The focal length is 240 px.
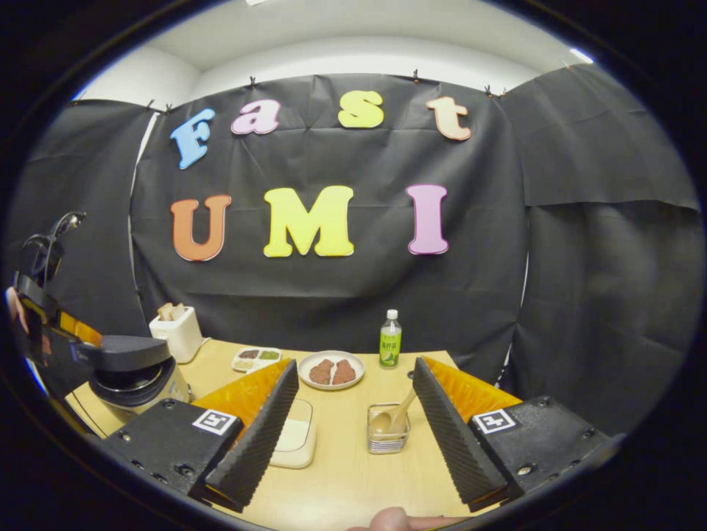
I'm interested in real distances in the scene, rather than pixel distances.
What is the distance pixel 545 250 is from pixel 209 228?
4.498 feet

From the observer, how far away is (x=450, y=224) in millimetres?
865

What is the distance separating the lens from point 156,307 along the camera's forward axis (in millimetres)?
829

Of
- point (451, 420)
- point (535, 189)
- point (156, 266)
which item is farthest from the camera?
point (156, 266)

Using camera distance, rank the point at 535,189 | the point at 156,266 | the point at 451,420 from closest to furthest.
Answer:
the point at 451,420 < the point at 535,189 < the point at 156,266

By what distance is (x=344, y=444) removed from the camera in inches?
13.88

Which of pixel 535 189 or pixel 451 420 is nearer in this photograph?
pixel 451 420

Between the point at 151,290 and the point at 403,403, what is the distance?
1179 mm

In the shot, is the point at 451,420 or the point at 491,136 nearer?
the point at 451,420

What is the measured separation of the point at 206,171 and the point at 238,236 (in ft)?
1.242

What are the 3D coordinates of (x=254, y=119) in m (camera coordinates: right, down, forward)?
(-0.443, -0.744, 0.795)

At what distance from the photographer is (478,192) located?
33.33 inches

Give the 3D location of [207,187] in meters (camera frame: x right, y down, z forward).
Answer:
(-0.622, -0.380, 0.813)

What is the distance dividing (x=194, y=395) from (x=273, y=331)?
0.485 meters

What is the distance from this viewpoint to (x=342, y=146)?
2.785ft

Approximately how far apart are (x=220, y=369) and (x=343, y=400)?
0.411 metres

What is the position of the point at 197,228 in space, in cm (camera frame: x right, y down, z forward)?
(-66.0, -18.3, 83.0)

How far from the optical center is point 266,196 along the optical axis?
864mm

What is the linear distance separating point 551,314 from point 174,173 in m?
1.752

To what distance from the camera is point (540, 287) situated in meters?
0.722

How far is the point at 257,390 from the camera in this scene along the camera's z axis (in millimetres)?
96

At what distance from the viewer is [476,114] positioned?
0.795 metres

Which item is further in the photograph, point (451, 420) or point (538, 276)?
point (538, 276)
